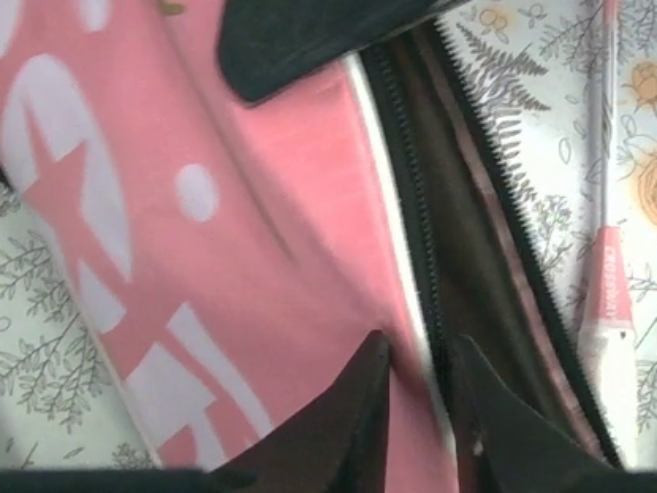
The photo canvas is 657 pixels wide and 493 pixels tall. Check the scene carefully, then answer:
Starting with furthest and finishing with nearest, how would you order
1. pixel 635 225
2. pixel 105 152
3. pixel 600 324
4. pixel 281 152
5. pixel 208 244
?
pixel 635 225
pixel 600 324
pixel 105 152
pixel 208 244
pixel 281 152

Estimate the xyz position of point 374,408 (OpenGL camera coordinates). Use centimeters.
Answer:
(0.7, -2.5, -10.6)

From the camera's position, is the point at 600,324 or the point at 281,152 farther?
the point at 600,324

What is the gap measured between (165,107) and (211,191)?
0.084 ft

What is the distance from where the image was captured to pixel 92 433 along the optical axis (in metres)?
0.302

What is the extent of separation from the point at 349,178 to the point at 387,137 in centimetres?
1.1

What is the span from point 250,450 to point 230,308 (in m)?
0.093

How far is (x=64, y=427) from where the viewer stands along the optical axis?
0.998 ft

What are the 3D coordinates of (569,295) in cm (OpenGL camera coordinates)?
(10.8, -2.2, -29.4)

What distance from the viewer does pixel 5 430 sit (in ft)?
1.005

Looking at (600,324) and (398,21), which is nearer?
(398,21)

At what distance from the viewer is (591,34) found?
1.049 feet

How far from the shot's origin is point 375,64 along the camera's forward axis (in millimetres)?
142

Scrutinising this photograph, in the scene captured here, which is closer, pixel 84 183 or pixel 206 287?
pixel 206 287

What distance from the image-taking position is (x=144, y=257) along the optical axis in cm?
20.0

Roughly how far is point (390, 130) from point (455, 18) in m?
0.212

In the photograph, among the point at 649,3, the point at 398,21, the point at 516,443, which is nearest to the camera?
the point at 516,443

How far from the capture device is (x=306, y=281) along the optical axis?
0.513ft

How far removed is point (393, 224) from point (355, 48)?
35mm

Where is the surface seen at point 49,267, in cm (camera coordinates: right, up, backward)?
(-12.0, -0.9, -31.9)

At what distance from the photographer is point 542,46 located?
32.1cm

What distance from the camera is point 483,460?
81 millimetres

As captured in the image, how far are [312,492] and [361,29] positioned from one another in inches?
3.48
